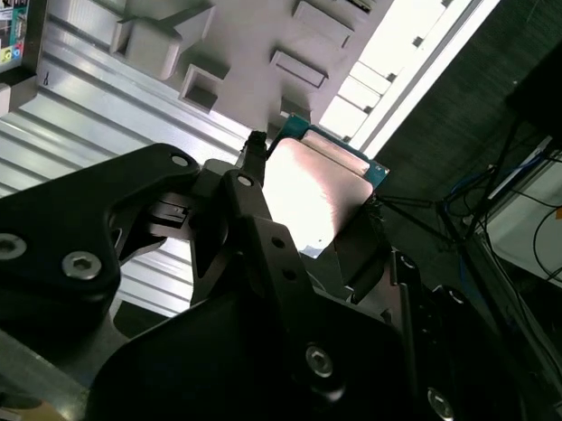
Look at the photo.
Distance of the spot at <299, 125> from the lens? Measure in cm. Tell me briefly.
The camera is 14 centimetres from the spot at <299, 125>.

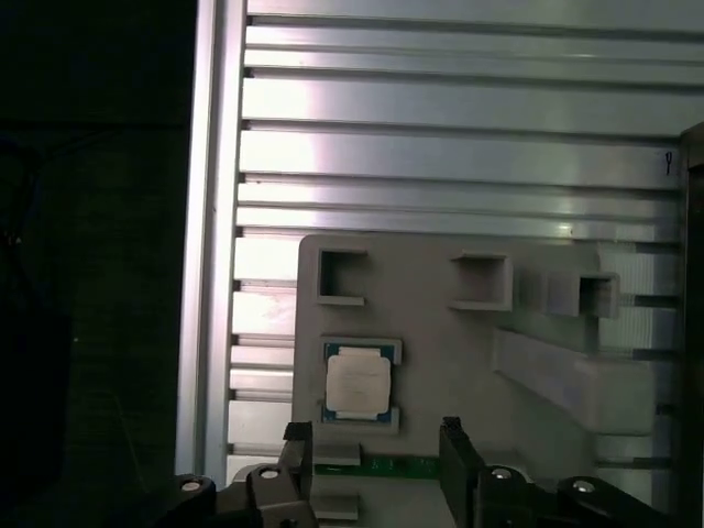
Distance of the spot at <96, 387> from the lens? Measure in cm. Tell me briefly.
The camera is 115 centimetres from the spot at <96, 387>.

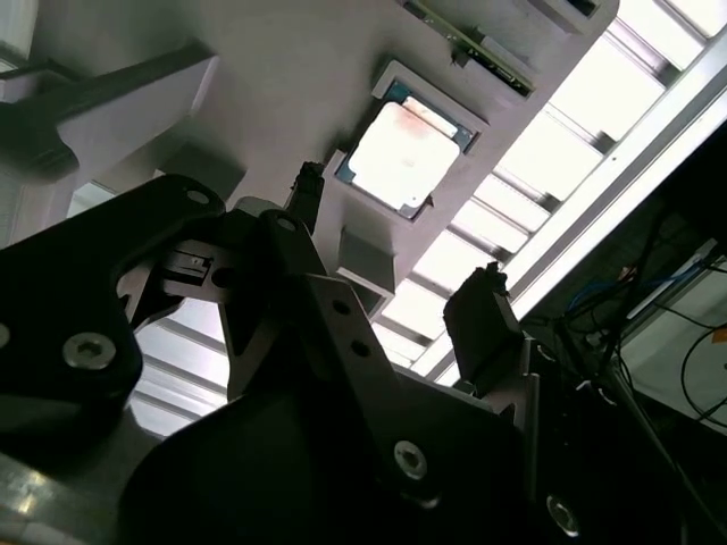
Distance of the spot at <434, 499> from the lens? Measure in cm. Tell me briefly.
The camera is 6 centimetres from the spot at <434, 499>.

